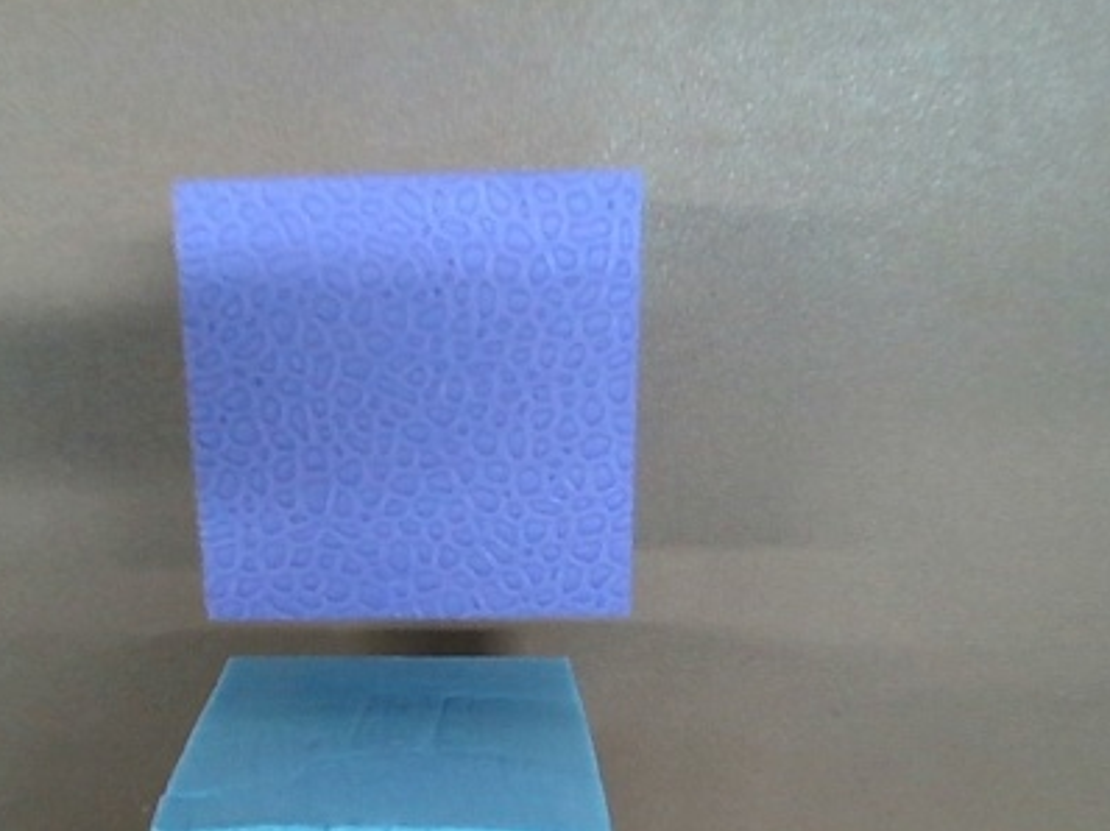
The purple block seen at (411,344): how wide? The purple block seen at (411,344): about 5.8 cm.
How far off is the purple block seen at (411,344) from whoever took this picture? Estimated at 13.8 cm.
